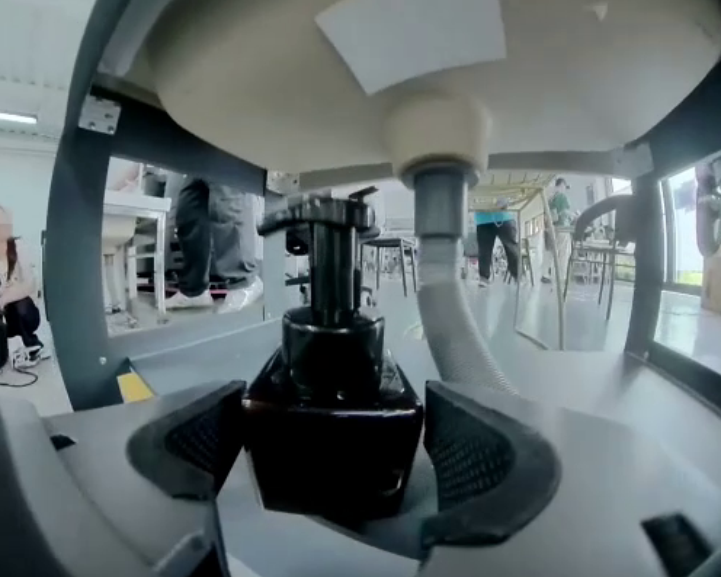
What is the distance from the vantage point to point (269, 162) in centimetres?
21.9

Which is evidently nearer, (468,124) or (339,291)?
(339,291)

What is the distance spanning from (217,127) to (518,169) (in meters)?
0.387

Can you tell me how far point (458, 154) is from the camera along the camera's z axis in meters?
0.126

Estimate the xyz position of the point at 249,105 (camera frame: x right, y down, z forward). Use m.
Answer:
(-0.080, -0.139, 0.122)

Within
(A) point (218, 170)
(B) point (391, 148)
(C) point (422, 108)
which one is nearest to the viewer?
(C) point (422, 108)

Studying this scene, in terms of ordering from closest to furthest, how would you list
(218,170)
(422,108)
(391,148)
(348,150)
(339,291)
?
(339,291), (422,108), (391,148), (348,150), (218,170)

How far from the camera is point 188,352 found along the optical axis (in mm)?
230

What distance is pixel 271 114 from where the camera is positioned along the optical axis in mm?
134

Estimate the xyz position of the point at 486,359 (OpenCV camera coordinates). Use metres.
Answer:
(0.075, 0.042, 0.122)

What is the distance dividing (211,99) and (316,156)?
114mm

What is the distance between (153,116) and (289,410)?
0.360m

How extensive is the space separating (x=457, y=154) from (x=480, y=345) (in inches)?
4.76

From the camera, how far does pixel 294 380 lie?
9.0 centimetres

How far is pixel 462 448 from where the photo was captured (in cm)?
8.0

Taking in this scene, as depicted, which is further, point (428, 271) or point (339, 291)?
point (428, 271)

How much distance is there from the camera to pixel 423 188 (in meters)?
0.147

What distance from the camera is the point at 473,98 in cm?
10.7

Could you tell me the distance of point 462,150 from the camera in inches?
4.89

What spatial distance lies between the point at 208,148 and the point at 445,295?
372 mm

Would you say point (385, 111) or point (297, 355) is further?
point (385, 111)

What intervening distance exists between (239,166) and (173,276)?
1.292 meters

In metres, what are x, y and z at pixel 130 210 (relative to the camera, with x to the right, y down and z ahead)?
(-0.839, -0.283, 0.522)
